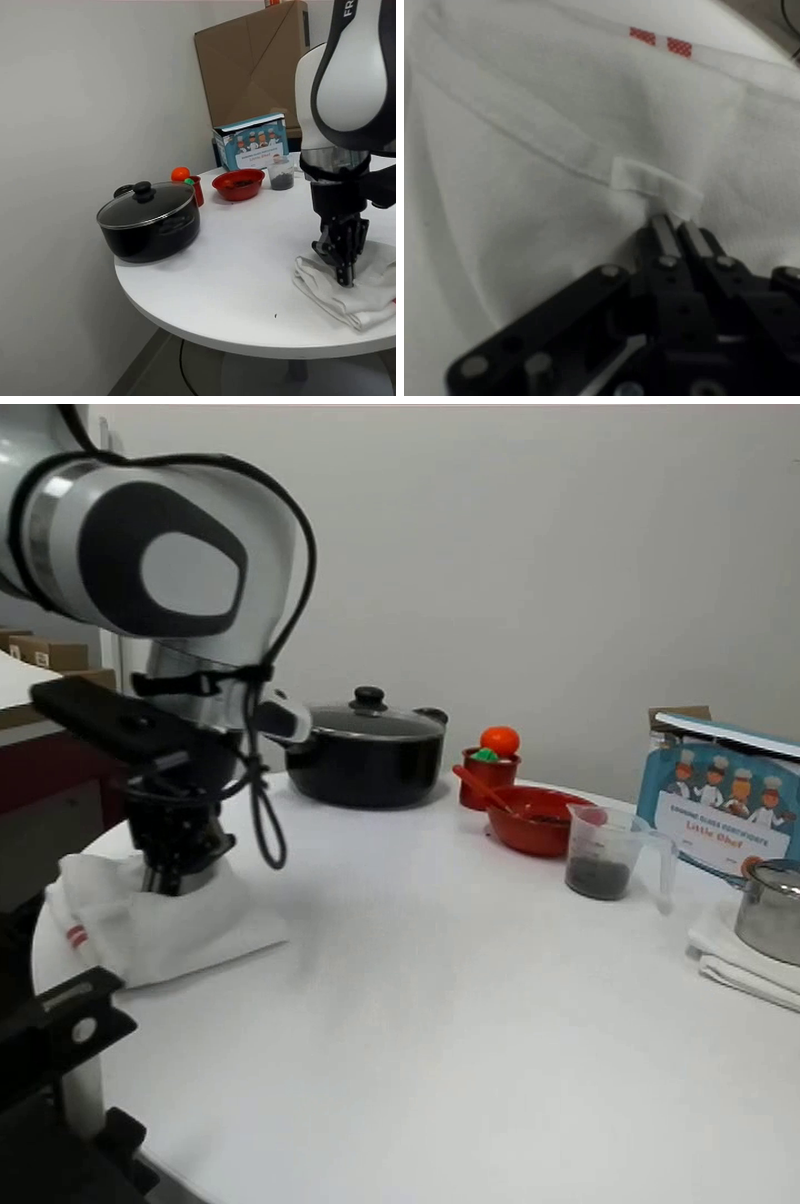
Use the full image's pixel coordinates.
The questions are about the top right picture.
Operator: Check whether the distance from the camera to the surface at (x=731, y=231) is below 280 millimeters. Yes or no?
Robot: yes
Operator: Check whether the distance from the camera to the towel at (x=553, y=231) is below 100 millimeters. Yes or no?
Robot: no
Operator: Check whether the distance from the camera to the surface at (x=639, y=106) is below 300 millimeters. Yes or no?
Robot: yes
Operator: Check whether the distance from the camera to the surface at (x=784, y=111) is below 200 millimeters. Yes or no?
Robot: yes
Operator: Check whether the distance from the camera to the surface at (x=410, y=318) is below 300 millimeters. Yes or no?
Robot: yes
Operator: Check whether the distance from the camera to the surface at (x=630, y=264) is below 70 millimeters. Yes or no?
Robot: no
